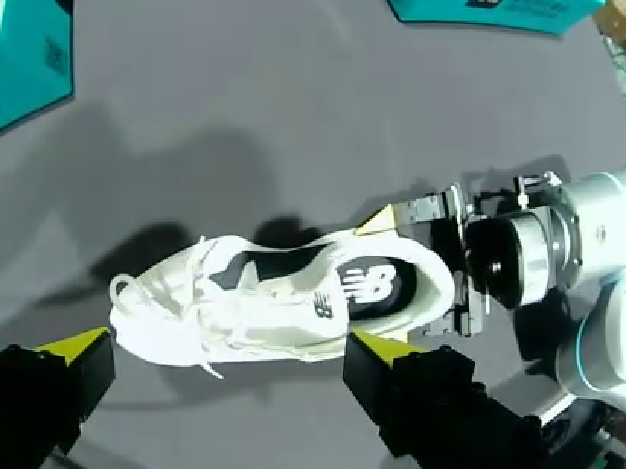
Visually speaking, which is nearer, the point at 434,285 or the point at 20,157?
the point at 434,285

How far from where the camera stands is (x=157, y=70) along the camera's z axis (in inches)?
11.18

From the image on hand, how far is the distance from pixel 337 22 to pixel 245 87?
0.443 feet

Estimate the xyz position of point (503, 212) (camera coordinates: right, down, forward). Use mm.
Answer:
(236, -22, 344)

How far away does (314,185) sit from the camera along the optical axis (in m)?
0.312

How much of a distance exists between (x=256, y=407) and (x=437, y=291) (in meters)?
0.230

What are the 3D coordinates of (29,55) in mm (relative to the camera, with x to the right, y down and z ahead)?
(-259, -174, 181)

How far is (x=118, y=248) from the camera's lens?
0.287 metres

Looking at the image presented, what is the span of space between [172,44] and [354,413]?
461 mm

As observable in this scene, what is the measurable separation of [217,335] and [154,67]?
28.1 centimetres

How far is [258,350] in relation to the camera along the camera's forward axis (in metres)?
0.218

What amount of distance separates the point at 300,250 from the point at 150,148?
0.182 metres

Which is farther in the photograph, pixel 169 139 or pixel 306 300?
pixel 169 139

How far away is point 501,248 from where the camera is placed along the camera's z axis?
21.6 cm

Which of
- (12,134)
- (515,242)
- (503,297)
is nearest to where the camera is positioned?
(515,242)

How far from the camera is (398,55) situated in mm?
319

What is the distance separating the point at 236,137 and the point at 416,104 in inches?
7.82

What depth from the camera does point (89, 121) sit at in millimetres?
275

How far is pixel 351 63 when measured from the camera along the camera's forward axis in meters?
0.312

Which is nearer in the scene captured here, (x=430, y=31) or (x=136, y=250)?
(x=136, y=250)

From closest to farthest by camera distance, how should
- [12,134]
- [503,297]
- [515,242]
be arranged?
[515,242]
[503,297]
[12,134]

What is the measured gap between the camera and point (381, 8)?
314 millimetres

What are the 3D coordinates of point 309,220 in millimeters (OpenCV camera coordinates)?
(-3, -14, 312)
